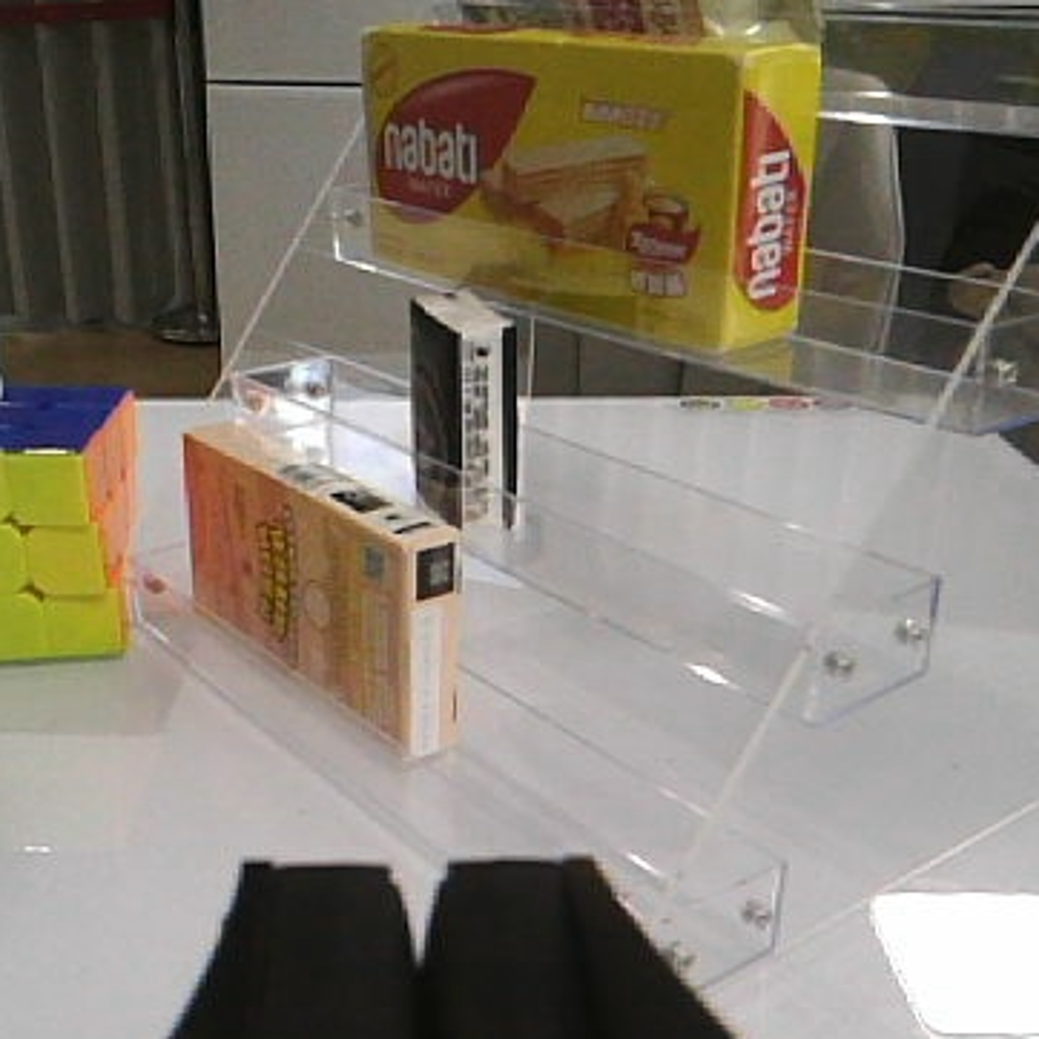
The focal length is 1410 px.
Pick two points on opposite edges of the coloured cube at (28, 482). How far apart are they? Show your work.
Physical span: about 11.5 cm
Opposite edges: (28, 386), (28, 658)
Span in pixels = 658 - 386 = 272 px
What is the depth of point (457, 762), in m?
0.502
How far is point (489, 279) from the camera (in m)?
0.532
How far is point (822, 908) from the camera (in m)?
0.429
